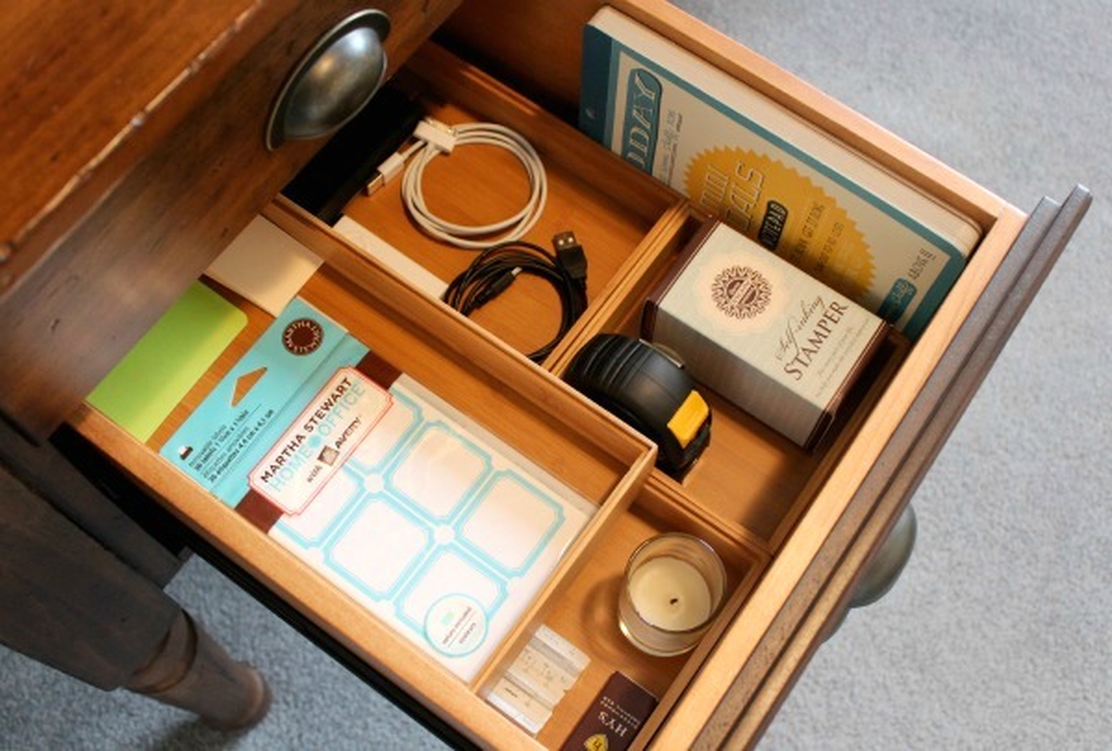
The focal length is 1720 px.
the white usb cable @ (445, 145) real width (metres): 0.086
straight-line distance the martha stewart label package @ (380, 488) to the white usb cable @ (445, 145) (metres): 0.201
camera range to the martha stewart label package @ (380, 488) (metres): 0.811
